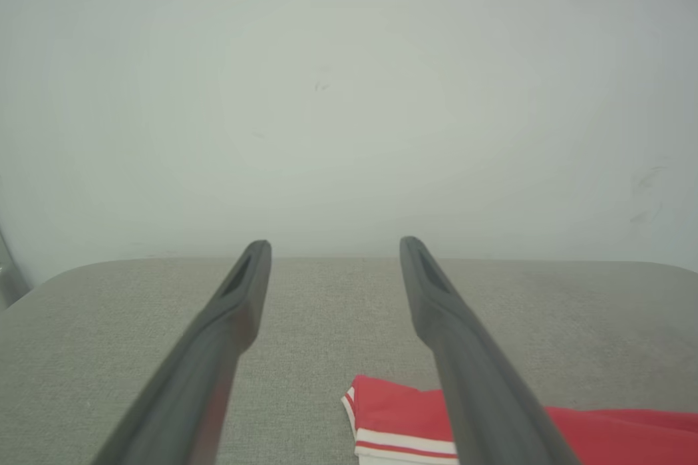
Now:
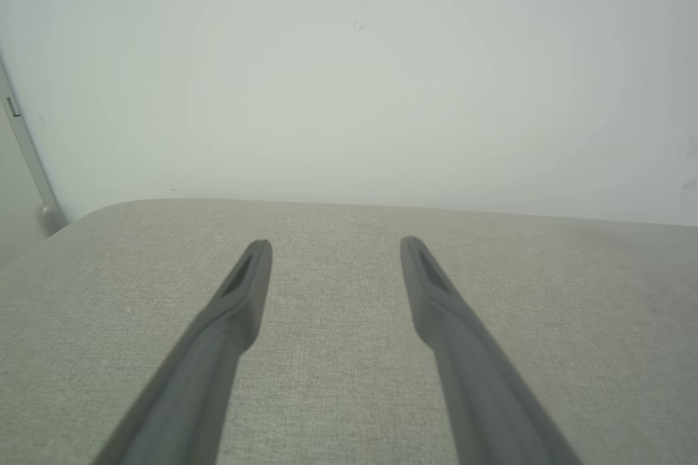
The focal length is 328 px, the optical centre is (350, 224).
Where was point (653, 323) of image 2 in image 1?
[604, 379]
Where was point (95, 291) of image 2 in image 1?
[53, 383]
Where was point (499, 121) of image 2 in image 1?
[458, 170]
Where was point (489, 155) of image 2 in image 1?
[451, 201]
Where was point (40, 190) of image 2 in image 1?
out of view
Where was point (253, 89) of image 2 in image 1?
[219, 146]
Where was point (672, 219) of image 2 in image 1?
[624, 251]
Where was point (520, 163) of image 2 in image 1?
[480, 207]
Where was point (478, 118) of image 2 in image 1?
[438, 167]
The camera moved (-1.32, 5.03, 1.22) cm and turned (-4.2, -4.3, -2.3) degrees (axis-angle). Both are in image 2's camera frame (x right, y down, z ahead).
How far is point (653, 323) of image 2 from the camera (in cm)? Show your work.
Match in image 1: (604, 379)
Lens distortion: too large to triangulate
Estimated depth ≈ 29.7 cm
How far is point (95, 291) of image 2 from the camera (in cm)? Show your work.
Match in image 1: (53, 383)
Lens distortion: too large to triangulate
Estimated depth ≈ 30.9 cm
